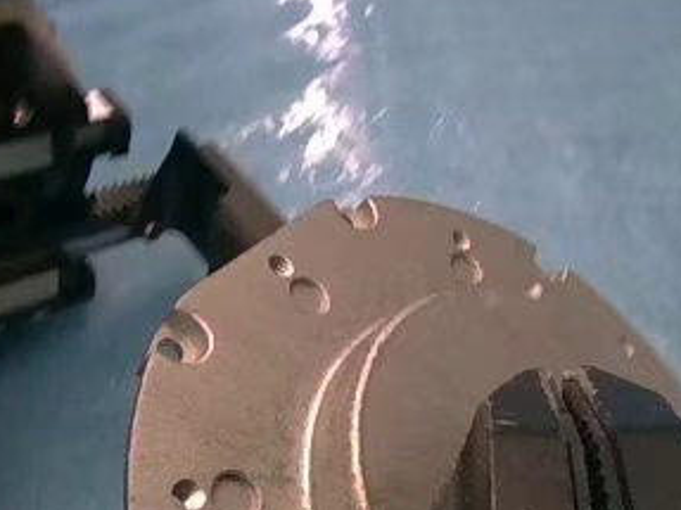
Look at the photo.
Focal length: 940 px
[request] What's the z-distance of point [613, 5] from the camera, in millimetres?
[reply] 341
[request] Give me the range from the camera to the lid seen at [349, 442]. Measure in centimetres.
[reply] 10.5
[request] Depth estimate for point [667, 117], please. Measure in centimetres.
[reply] 28.4
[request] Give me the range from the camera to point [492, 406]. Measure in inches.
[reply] 3.4
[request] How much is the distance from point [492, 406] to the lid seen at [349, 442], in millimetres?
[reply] 23
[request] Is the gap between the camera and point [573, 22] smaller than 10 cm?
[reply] nope
